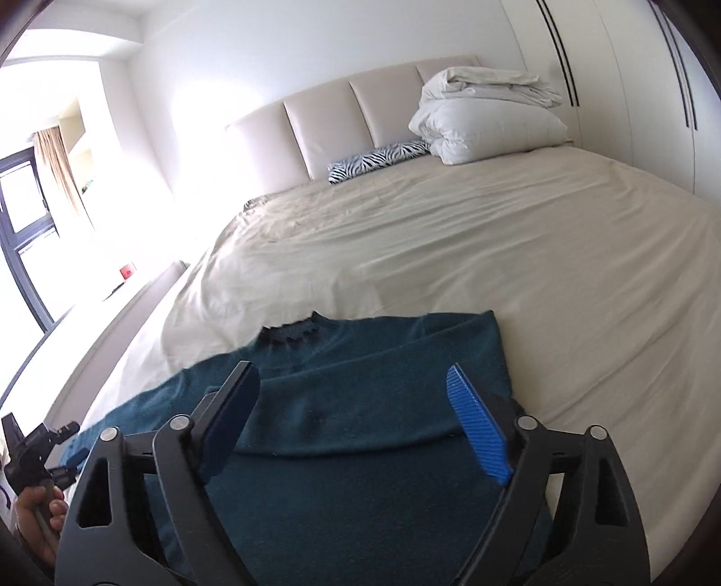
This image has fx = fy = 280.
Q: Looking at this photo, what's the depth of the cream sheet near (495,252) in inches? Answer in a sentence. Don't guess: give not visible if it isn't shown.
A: Along the camera's viewing axis, the cream sheet near (495,252) is 16.7 inches out.
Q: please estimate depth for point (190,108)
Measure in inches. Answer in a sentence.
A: Point (190,108) appears at a camera distance of 58.3 inches.
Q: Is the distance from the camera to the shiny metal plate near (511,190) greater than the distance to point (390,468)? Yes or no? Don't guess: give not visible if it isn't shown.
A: not visible
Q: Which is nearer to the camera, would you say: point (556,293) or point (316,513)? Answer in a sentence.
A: Looking at point (556,293) and point (316,513), what sits nearer the lens is point (316,513).
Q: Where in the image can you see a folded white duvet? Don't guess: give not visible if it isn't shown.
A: (486,121)
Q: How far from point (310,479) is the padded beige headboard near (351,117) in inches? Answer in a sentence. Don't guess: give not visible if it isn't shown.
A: The actual distance between the padded beige headboard near (351,117) and point (310,479) is close to 71.3 inches.
